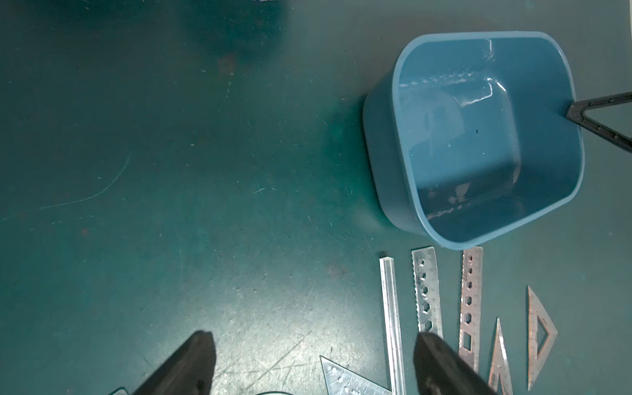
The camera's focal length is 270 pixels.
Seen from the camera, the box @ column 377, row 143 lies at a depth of 22.9 centimeters.
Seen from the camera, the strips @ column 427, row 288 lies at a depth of 28.3 centimeters.
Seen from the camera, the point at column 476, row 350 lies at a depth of 30.6 centimeters.
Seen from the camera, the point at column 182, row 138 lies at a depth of 20.1 centimeters.
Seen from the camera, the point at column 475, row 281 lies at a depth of 31.1 centimeters.
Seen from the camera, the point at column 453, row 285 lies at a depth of 29.8 centimeters.
